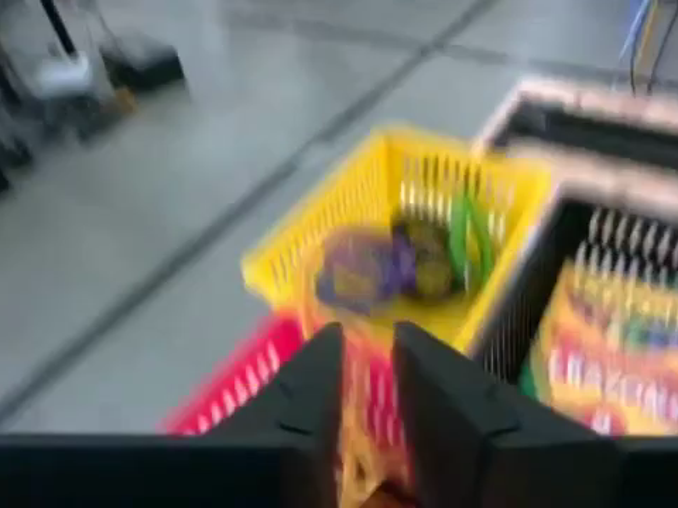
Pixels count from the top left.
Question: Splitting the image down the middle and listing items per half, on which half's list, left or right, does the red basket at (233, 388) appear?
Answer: left

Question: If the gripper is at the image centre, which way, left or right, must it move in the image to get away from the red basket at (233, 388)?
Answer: right

